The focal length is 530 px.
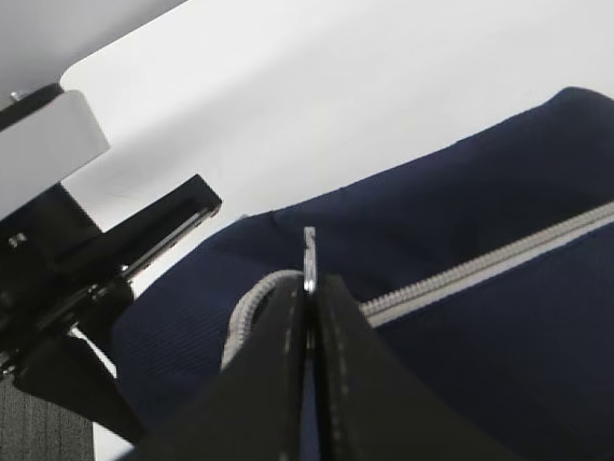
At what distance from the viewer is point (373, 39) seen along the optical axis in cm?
56.3

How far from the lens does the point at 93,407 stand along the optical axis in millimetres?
192

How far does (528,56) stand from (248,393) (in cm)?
48.6

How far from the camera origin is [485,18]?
52.0 centimetres

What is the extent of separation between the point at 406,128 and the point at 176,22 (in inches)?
16.52

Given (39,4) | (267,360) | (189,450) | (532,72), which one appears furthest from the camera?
(39,4)

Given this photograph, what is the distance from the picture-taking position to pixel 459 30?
524 mm

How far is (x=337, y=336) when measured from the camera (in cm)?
9.1

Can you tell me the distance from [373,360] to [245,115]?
51.5 centimetres

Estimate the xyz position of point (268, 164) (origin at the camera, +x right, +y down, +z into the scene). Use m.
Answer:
(-0.038, -0.066, 0.520)

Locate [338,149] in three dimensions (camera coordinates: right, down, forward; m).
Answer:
(0.030, -0.077, 0.498)

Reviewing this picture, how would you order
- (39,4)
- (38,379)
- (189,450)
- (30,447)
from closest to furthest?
(189,450) < (38,379) < (39,4) < (30,447)

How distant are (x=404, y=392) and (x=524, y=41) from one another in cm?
49.5

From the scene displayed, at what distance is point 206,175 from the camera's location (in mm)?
545

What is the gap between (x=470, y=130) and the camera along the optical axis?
0.455m

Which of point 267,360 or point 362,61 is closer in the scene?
point 267,360

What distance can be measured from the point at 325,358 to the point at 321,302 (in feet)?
0.054

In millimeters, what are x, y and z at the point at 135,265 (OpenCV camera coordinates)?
(-73, 15, 228)

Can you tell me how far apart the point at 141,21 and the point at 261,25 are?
23.0cm

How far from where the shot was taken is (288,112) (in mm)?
551

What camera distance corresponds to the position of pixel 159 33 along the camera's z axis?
2.385ft

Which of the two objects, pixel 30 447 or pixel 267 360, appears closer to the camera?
pixel 267 360
